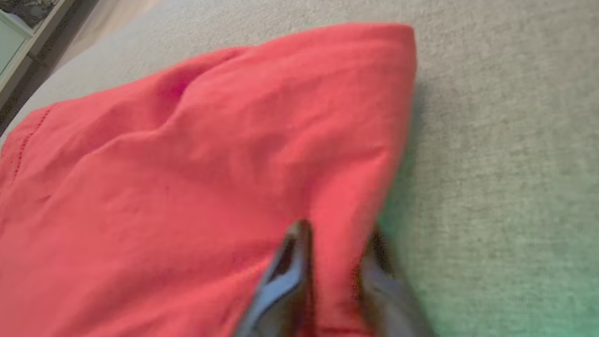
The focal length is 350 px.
Judge whether the point at (x=528, y=108) lies more than 4.9cm away from the camera. Reply YES or NO.
YES

What is the depth value of the point at (x=91, y=195)?
12.0cm

Camera distance of the point at (x=44, y=203)?
14.2cm

Which one is closer to the lens, the point at (x=123, y=210) or the point at (x=530, y=223), in this image?
the point at (x=530, y=223)

Please tell me the depth of the point at (x=65, y=40) as seen from the camera.
227.5cm

